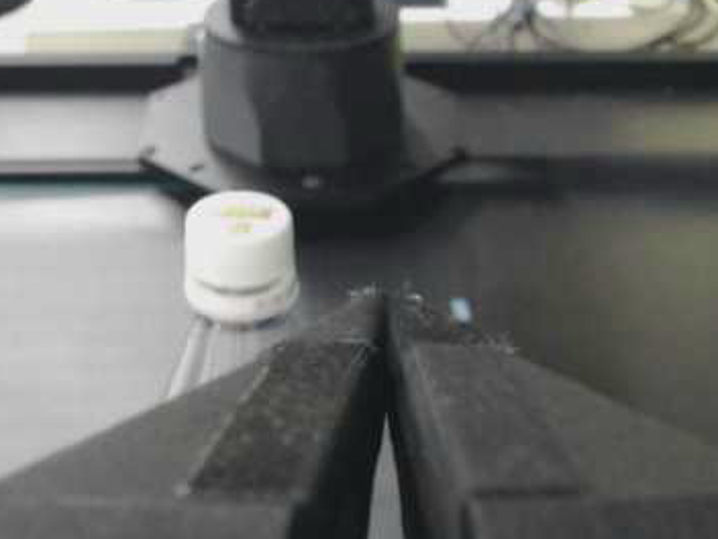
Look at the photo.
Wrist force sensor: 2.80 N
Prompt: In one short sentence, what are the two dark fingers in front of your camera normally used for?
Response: They are normally used for gripping and holding objects.

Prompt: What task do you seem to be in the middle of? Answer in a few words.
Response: Possibly reaching for something on the table

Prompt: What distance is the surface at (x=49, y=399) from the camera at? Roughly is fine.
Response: Around 63 cm.

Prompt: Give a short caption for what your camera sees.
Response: Gripper fingers near a small white cylinder

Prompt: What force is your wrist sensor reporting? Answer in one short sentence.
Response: My wrist force sensor reads 2.80 N.

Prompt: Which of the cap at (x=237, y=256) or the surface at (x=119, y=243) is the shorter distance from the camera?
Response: The cap at (x=237, y=256).

